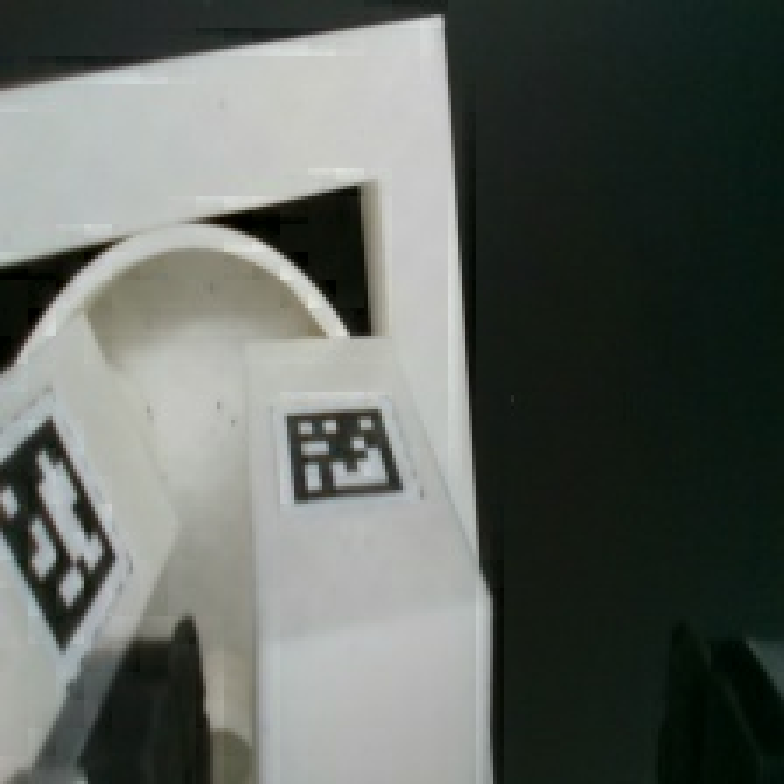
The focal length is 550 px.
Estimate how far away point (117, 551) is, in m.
0.112
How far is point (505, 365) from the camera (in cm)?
18.2
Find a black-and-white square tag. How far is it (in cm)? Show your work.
Pixel: (337, 446)
Edge pixels: (282, 453), (400, 445)
Span in pixels = √((400 - 282)² + (453 - 445)²) = 118 px
Real span ≈ 2.4 cm
Depth = focal length · real span / span in pixels = 550 · 2.4 / 118 = 11.2 cm
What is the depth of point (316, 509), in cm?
9.7
